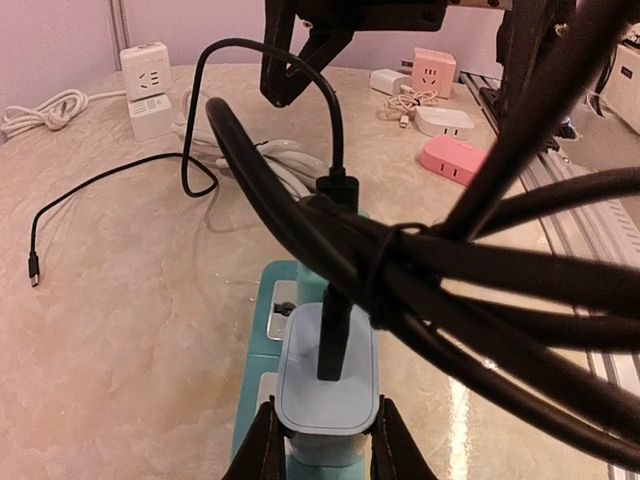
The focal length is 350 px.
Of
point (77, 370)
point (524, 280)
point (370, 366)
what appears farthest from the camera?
point (77, 370)

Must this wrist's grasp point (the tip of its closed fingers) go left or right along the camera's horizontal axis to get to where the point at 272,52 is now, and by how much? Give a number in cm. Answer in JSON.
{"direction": "left", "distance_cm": 2.0}

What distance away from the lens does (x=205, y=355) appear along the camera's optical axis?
0.564 ft

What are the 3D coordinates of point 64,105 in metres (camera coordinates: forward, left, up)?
(0.390, 0.370, 0.195)

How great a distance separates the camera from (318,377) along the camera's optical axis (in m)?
0.09

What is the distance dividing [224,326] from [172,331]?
0.03 m

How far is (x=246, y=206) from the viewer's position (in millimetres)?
264

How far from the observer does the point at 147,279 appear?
207 millimetres

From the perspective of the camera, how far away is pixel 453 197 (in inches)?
11.02

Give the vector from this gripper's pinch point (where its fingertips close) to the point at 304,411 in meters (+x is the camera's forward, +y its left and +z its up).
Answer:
(-0.014, 0.005, 0.009)

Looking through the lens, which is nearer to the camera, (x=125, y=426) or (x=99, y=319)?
(x=125, y=426)

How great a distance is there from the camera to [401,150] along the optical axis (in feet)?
1.11

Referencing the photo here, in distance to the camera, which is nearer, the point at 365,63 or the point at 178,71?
the point at 178,71

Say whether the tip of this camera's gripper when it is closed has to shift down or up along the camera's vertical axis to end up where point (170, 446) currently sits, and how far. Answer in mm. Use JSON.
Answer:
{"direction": "down", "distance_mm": 44}

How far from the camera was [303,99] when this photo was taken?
0.44 m

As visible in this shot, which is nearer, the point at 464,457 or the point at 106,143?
the point at 464,457

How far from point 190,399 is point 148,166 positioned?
9.40 inches

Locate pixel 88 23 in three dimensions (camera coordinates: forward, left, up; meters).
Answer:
(0.520, 0.480, 0.448)

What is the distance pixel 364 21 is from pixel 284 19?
6.0cm

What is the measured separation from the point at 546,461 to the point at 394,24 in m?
0.23

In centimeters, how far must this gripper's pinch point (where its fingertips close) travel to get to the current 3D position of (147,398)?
10.8

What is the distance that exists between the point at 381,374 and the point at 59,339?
7.45 inches

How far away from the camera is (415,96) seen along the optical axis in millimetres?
408

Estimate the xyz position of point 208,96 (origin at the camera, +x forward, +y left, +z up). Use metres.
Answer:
(0.449, 0.157, 0.201)

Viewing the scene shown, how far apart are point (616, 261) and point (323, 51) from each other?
27.8 centimetres

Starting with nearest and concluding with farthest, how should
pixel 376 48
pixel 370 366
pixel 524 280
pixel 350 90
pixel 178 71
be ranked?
pixel 524 280 < pixel 370 366 < pixel 350 90 < pixel 178 71 < pixel 376 48

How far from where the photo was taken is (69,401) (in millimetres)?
141
